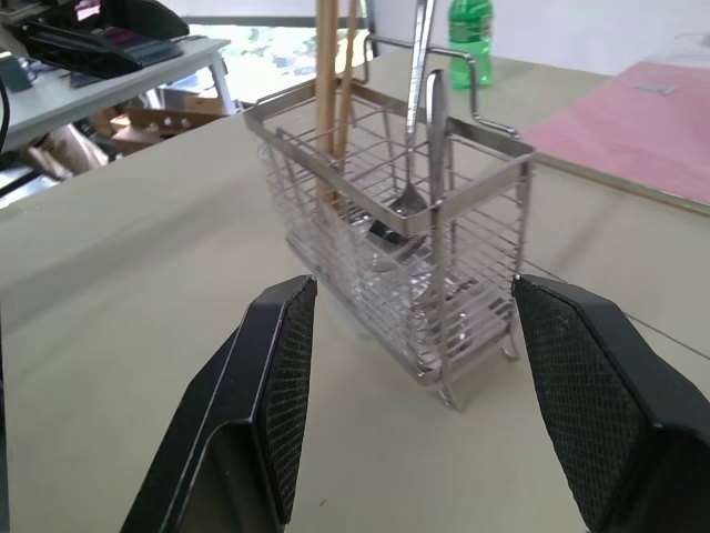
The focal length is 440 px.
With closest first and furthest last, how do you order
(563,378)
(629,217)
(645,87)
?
(563,378) → (629,217) → (645,87)

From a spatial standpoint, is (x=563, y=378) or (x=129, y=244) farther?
(x=129, y=244)

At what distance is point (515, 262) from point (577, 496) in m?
0.196

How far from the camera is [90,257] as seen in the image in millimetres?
467

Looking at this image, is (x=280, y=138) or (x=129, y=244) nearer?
(x=280, y=138)

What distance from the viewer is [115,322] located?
382mm

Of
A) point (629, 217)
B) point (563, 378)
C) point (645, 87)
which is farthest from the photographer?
point (645, 87)

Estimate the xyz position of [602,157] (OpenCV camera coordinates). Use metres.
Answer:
(0.252, -0.109, 0.434)

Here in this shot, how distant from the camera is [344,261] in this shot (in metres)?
0.305

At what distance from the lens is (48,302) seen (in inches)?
16.57

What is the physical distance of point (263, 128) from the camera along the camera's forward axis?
0.994 feet

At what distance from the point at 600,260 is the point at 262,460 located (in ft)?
1.138

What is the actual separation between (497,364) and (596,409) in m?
0.226

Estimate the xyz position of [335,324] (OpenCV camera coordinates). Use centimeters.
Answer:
(-1.1, 4.5, 33.6)

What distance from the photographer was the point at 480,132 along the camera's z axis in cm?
23.9

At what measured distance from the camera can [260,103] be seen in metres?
0.318

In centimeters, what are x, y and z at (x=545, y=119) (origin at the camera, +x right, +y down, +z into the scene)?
(23.4, -17.6, 52.3)

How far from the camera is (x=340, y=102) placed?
1.109 feet

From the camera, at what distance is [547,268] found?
34.2 centimetres

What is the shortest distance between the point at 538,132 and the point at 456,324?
34.1 cm

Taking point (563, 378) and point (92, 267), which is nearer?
point (563, 378)

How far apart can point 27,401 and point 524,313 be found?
0.383 meters

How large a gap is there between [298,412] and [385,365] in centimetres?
22.7
